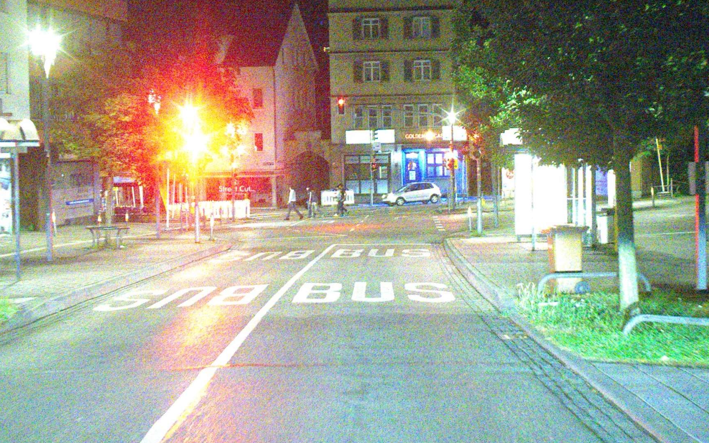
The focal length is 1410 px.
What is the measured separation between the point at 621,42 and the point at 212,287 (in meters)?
11.3

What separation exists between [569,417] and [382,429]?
1.36 metres

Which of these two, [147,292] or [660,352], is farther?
[147,292]

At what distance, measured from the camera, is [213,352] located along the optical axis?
13.9m

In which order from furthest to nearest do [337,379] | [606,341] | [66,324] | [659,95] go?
[66,324] → [659,95] → [606,341] → [337,379]

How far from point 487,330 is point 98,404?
613 centimetres

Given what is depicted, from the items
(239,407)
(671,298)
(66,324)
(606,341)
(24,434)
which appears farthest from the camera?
(66,324)

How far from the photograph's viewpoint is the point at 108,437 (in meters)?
9.10

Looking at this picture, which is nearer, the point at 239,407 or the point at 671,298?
the point at 239,407

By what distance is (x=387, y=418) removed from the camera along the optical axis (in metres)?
9.61

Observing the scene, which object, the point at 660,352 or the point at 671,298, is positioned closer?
the point at 660,352

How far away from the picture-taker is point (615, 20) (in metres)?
13.3

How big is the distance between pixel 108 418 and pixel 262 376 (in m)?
2.23

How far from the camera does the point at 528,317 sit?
660 inches

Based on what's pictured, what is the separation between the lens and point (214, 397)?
1060cm

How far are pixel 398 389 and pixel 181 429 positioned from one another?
2.25 m

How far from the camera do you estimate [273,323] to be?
55.1 ft

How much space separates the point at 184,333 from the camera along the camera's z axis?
52.4ft

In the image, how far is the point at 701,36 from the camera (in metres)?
13.0

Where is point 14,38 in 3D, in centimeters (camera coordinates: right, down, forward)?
(-1222, -656, 5074)

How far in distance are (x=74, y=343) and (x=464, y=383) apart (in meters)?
5.76

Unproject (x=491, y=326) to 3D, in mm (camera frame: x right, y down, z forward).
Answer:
(1570, 1190, 16088)

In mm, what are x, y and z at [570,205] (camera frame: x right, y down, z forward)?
(5428, -411, 35366)
